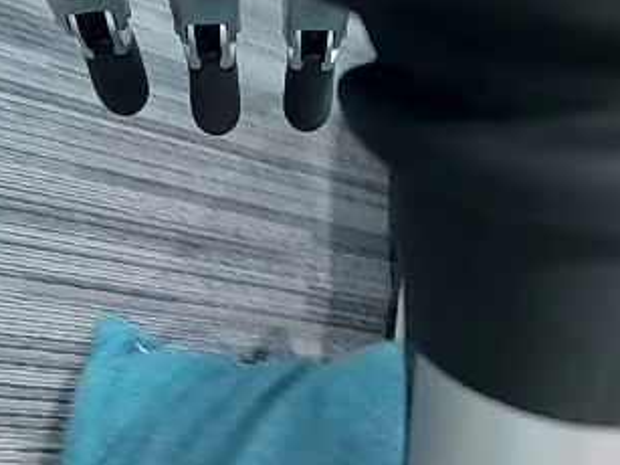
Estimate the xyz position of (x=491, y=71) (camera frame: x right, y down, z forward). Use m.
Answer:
(0.015, -0.013, 0.055)

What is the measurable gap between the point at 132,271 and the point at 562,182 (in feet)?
1.527

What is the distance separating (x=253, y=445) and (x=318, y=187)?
35.7 centimetres

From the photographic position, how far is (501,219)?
59mm

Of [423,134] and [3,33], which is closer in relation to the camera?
[423,134]

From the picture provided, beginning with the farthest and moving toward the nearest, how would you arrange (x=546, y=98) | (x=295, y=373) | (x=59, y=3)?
(x=295, y=373), (x=59, y=3), (x=546, y=98)

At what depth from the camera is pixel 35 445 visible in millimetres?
421

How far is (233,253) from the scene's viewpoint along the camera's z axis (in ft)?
1.766

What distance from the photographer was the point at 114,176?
1.666 ft

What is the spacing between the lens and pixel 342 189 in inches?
24.60

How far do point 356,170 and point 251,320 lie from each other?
202 mm

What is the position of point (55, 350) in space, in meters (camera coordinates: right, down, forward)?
(-0.187, 0.087, 0.445)

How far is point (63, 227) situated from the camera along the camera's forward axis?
476 mm

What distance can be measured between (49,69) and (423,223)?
0.516 meters

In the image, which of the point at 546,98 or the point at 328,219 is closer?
the point at 546,98

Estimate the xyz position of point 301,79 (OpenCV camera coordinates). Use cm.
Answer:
(-0.3, -4.2, 17.8)

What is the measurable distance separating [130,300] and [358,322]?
214 mm

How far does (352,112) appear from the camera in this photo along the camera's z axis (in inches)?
2.68

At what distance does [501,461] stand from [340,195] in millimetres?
556

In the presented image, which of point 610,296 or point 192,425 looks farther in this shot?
point 192,425

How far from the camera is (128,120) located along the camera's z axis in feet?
1.739

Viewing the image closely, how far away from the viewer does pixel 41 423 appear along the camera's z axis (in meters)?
0.426

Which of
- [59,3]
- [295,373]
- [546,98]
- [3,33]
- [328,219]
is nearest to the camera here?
[546,98]
